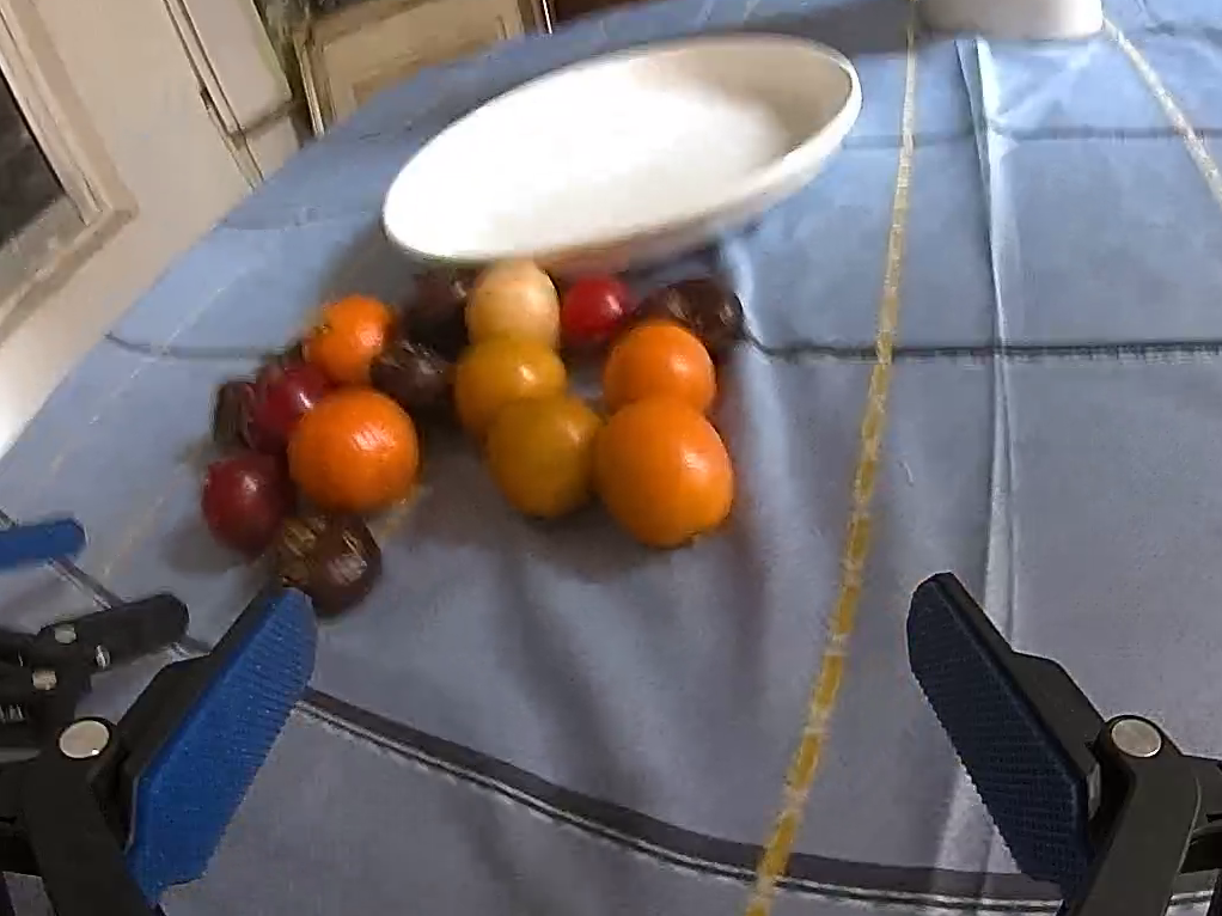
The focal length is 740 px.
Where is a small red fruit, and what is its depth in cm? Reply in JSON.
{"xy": [248, 487], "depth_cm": 24.2}
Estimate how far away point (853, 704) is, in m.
0.148
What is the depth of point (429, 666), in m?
0.192
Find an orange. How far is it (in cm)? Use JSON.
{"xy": [659, 465], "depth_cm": 19.1}
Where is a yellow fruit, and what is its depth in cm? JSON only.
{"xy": [539, 438], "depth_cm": 21.2}
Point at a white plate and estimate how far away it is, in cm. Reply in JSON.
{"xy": [633, 157], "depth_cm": 40.6}
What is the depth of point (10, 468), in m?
0.402
